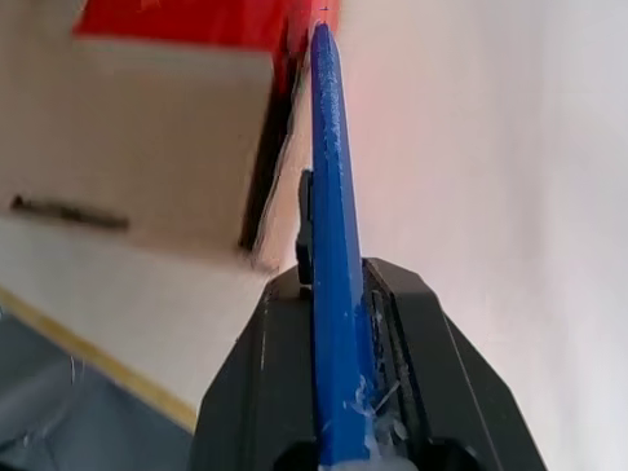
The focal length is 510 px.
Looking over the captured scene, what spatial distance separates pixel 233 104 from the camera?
0.12 m

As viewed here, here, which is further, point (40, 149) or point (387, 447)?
point (40, 149)

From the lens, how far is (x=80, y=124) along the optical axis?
0.12 meters

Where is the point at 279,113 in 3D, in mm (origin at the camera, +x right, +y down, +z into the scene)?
(-8, -28, 119)

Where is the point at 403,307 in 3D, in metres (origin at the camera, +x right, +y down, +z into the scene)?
(0.013, 0.010, 0.072)

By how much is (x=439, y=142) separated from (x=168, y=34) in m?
0.10

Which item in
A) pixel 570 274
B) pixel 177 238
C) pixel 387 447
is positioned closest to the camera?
pixel 387 447

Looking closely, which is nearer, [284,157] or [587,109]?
[284,157]

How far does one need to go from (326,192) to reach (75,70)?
8.3 cm

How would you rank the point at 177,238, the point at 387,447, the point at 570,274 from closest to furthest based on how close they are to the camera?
the point at 387,447
the point at 177,238
the point at 570,274

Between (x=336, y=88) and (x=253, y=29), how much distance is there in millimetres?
31

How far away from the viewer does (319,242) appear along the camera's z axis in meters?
0.07

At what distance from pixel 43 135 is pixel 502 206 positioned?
0.14m

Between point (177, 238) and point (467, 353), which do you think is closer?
point (467, 353)

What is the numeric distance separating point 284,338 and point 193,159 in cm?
6.1

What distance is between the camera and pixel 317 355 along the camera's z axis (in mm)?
63

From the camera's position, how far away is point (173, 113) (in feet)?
0.39

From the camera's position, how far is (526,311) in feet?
0.56

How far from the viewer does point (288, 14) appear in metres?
0.12

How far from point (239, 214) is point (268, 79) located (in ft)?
0.10

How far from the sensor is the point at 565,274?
170 millimetres

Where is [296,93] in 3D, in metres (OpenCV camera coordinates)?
(-0.004, -0.035, 0.125)

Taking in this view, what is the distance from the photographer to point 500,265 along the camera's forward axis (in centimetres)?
17.3
